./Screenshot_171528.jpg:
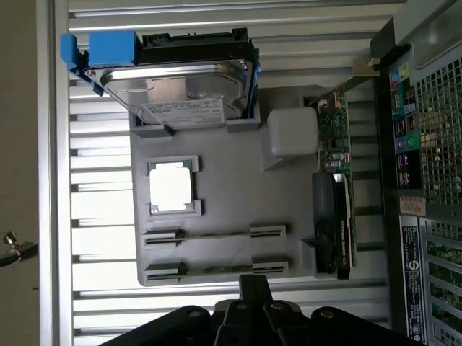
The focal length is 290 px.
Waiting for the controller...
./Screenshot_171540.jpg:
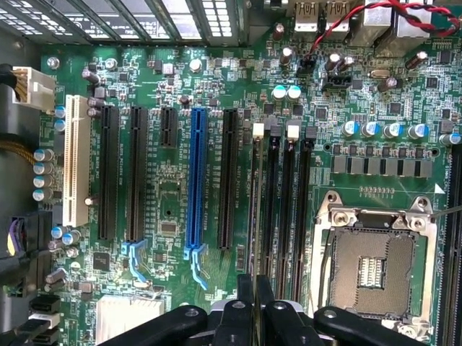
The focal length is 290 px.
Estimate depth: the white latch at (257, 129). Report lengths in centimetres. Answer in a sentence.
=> The camera depth at the white latch at (257, 129) is 16.9 centimeters.
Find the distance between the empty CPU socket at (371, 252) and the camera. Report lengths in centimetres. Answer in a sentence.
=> The camera depth at the empty CPU socket at (371, 252) is 18.2 centimeters.
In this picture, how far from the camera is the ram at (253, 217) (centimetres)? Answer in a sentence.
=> The ram at (253, 217) is at a depth of 18.8 centimeters.
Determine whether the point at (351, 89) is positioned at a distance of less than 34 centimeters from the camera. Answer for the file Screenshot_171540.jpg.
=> Yep
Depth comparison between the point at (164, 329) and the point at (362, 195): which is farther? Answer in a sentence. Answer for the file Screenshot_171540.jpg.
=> Measured from the camera, the farther of the point at (164, 329) and the point at (362, 195) is the point at (362, 195).
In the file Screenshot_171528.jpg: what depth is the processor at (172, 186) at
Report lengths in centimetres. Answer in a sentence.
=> The camera's distance to the processor at (172, 186) comes out to 29.5 centimeters.
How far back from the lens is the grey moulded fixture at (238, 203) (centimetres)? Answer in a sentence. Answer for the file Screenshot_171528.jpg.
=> The depth of the grey moulded fixture at (238, 203) is 30.7 centimeters.
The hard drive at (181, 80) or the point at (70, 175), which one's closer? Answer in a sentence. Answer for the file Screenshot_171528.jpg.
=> Of the point at (70, 175) and the hard drive at (181, 80), the one in front from the camera's view is the hard drive at (181, 80).
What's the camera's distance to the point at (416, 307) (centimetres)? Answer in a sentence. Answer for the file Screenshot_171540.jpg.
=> The point at (416, 307) has a depth from the camera of 18.2 centimeters.
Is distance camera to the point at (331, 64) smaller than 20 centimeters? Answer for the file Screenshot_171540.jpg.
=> Yep
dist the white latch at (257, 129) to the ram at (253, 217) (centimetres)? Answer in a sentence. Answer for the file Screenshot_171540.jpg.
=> In the real scene, the white latch at (257, 129) and the ram at (253, 217) are separated by 5.8 centimeters, point to point.
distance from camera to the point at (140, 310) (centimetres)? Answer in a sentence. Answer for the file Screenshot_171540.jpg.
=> As far as I can tell, the point at (140, 310) is 19.2 centimeters from the camera.
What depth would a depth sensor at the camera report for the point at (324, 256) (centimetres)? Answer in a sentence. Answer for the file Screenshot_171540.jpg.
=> From the lens, the point at (324, 256) is about 18.5 centimeters away.
